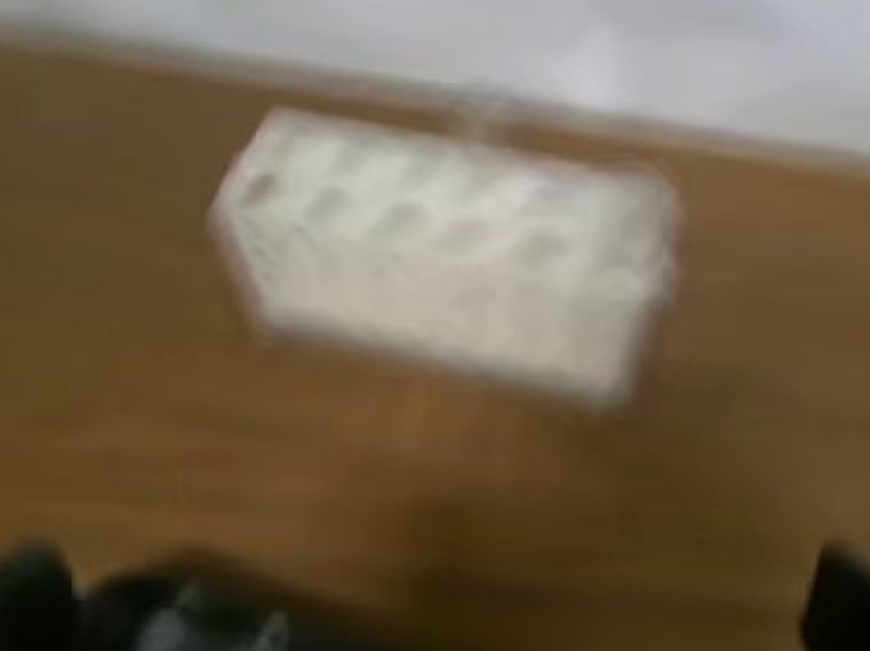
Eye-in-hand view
Input: What is the projected distance from the fingertips to the rack at (446, 278) along the approach direction? I need it in inches.
Output: 8 inches
